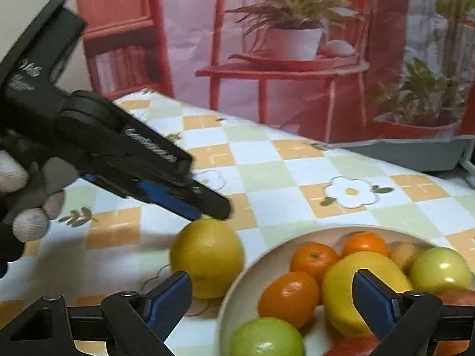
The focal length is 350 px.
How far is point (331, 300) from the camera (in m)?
0.201
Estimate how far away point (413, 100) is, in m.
0.977
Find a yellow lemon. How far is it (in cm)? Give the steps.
Pixel: (207, 250)
Opposite edges: (184, 227), (230, 284)
Span in the image = √((230 − 184)² + (284 − 227)²) = 73 px
Real span ≈ 5.1 cm
Depth = focal length × real span ÷ span in the image = 350 × 5.1 ÷ 73 = 24.5 cm
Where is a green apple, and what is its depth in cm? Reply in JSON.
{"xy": [263, 344], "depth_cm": 17.1}
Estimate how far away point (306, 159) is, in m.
0.412
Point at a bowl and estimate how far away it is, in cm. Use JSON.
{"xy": [237, 308], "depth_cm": 22.2}
